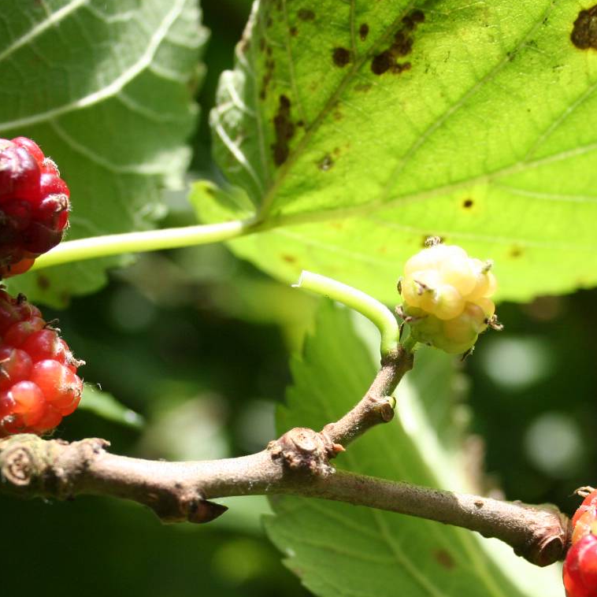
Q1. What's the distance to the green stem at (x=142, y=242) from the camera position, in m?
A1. ~0.168 m

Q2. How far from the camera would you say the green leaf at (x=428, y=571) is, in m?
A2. ~0.180 m

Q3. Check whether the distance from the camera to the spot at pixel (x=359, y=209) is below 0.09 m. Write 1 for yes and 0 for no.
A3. 0

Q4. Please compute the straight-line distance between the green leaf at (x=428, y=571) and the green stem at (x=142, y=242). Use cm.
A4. ~4.5 cm

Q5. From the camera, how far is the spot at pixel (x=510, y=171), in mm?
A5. ~171 mm

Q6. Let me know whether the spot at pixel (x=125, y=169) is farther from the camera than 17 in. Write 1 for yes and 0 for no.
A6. 0

